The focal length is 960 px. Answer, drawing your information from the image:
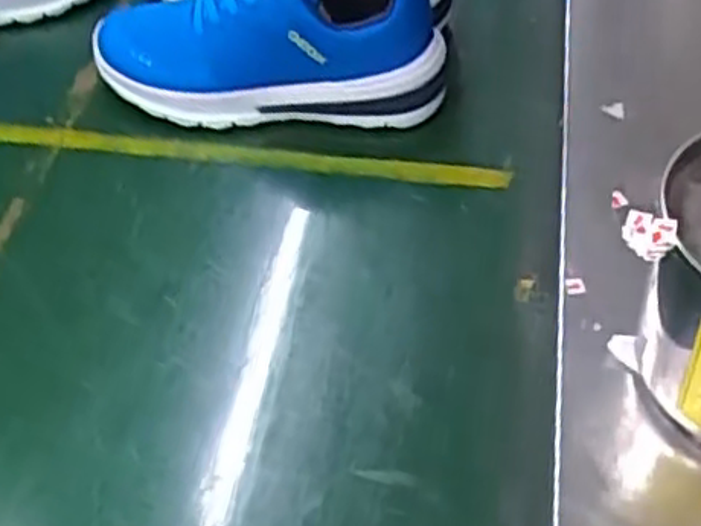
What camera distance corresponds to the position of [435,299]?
0.60m

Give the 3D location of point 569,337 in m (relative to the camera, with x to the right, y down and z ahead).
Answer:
(0.122, 0.042, 0.534)

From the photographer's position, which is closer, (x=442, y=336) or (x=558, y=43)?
(x=442, y=336)

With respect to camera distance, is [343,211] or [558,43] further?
[558,43]

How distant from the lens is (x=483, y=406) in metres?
0.54

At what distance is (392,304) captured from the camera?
59.7 cm

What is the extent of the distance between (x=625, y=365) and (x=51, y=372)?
32.8 centimetres

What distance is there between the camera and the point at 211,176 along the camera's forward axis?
0.67m

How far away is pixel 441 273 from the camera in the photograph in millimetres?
611

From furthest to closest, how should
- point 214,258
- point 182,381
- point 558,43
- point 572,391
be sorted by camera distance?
1. point 558,43
2. point 214,258
3. point 182,381
4. point 572,391

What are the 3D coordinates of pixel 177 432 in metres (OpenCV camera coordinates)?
(-0.097, 0.095, 0.546)

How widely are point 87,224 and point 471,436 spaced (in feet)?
0.99

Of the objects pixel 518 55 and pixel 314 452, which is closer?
pixel 314 452

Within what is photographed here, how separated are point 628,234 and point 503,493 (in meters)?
0.16

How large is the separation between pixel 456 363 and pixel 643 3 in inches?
34.98

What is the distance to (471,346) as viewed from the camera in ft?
1.89

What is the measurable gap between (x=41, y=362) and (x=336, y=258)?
7.48 inches

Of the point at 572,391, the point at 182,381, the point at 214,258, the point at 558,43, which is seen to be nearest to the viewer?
the point at 572,391

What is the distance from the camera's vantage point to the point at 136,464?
0.53 meters

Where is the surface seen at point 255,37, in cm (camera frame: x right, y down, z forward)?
(-6.5, -15.4, 65.9)

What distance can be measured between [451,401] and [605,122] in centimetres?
23.3

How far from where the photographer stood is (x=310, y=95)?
67.9 centimetres

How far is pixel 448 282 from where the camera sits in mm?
605
